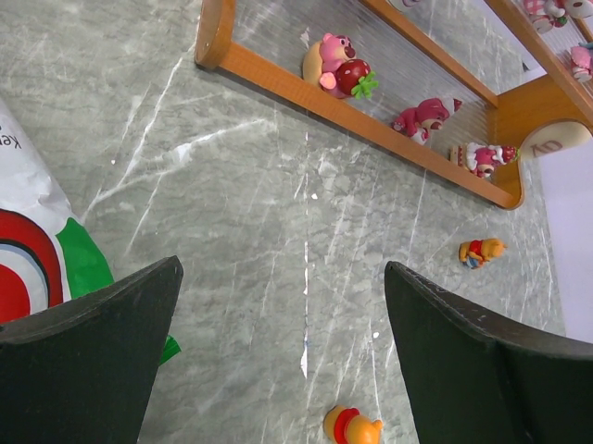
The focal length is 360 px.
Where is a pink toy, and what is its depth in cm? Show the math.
Pixel: (414, 122)
Endpoints: (418, 105), (440, 128)
Size in pixels = sqrt((440 - 418)^2 + (128 - 105)^2) = 32 px
True size ≈ 3.4 cm
Distance = focal length * true size / size in pixels = 360 * 3.4 / 32 = 38.2 cm
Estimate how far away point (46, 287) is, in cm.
13.5
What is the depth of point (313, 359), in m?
0.29
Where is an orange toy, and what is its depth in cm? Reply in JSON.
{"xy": [346, 425], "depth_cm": 26.7}
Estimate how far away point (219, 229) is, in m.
0.26
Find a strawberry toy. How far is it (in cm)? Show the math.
Pixel: (355, 78)
Endpoints: (356, 59), (356, 97)
Size in pixels = 97 - 59 = 38 px
True size ≈ 3.2 cm
Distance = focal length * true size / size in pixels = 360 * 3.2 / 38 = 30.3 cm
